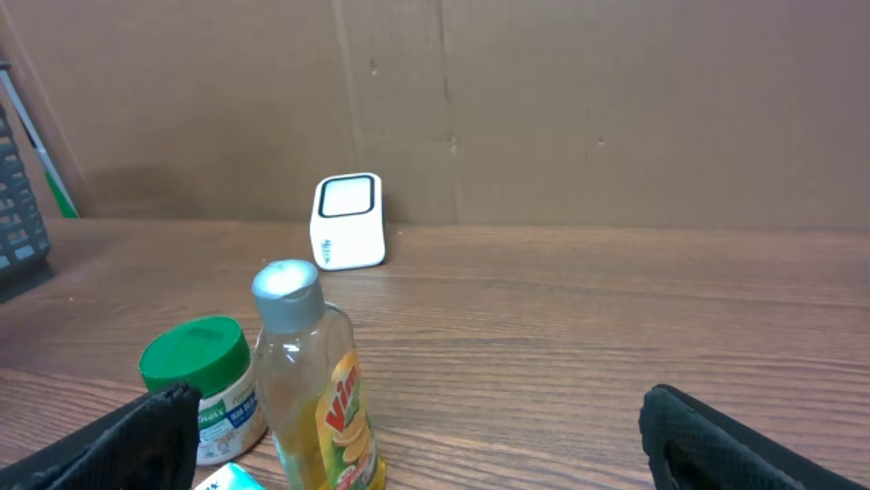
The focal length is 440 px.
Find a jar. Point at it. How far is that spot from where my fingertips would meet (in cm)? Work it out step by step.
Where the fingertips would meet: pixel (430, 405), depth ≈ 9.5 cm
Jar: pixel (197, 354), depth ≈ 29.0 cm
Forward = object depth - fingertip depth = 29.0 - 9.5 = 19.5 cm
Right of the fingertips ≈ -15.4 cm
Down from the fingertips ≈ 3.9 cm
Total distance = √(forward² + right² + down²) = √(19.5² + (-15.4)² + 3.9²) = 25.2 cm
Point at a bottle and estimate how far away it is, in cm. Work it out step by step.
Position in the image: (306, 365)
Edges: (257, 392), (358, 368)
Apparent size = √((358 - 257)² + (392 - 368)²) = 104 px
Physical size ≈ 5.1 cm
Depth = focal length · physical size / apparent size = 440 · 5.1 / 104 = 21.6 cm
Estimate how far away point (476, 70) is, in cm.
55.8
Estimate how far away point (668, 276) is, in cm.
46.8
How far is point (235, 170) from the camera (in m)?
0.745
